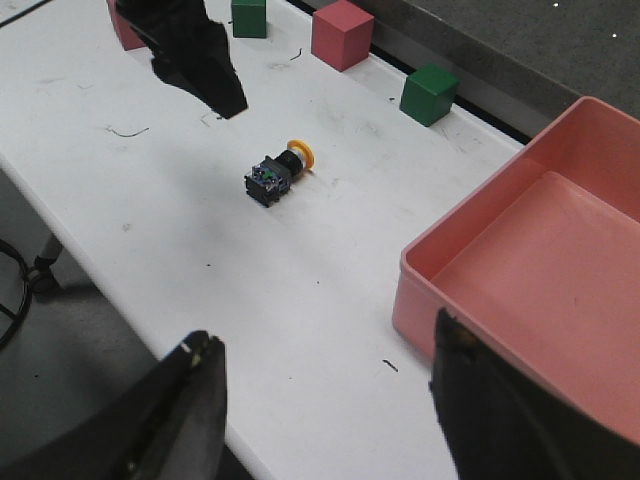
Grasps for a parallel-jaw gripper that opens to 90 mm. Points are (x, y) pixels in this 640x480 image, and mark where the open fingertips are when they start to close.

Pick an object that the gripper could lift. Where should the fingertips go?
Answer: [[255, 155], [313, 187]]

